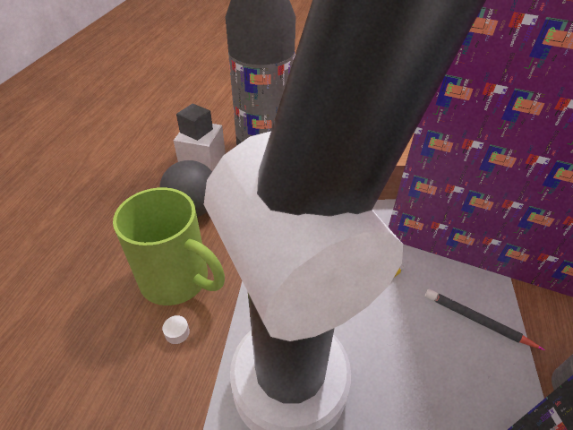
Q1. For the log: distance between the pen located at [480, 318] and the cube located at [194, 121] in centimeters? Digits only.
A1. 37.9

Q2. depth from camera for the mug located at [172, 257]
(in centimeters) Digits only.
A2. 36.8

Q3. Looking at this photo, what's the depth of the cube located at [194, 121] in centimeters? Digits only.
A3. 50.5

